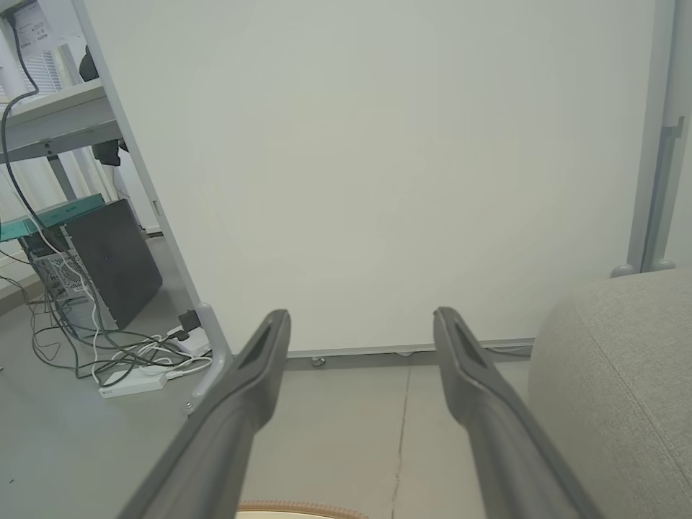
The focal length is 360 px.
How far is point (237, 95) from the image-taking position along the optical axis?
24.96 inches

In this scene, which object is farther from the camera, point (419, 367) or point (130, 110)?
point (419, 367)

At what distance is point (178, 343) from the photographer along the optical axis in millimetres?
1140

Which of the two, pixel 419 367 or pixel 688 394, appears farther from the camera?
pixel 419 367

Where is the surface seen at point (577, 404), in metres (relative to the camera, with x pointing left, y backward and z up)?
(-0.227, -0.340, -0.143)

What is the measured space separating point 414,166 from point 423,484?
535 mm

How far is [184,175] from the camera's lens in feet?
2.37

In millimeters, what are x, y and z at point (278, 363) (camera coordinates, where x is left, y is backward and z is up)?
(17, -93, -27)

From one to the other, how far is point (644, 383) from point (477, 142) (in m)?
0.44

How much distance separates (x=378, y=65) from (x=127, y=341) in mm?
1225

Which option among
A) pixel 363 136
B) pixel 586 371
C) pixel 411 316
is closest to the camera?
pixel 586 371

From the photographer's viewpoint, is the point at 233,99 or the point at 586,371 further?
the point at 233,99

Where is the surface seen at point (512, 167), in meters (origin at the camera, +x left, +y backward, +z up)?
(-0.289, -0.610, 0.160)

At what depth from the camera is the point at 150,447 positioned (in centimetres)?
77.0

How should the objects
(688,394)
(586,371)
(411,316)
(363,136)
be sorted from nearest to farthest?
(688,394) → (586,371) → (363,136) → (411,316)

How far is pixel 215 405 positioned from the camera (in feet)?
0.25

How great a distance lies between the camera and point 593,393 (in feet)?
1.04

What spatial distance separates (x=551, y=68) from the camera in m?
0.54

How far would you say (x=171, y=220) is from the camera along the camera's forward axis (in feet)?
2.54

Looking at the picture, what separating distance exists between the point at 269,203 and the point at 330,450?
1.603 feet

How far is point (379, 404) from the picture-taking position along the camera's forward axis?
742 millimetres

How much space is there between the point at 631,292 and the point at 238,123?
0.65 m

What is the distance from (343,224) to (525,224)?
344mm
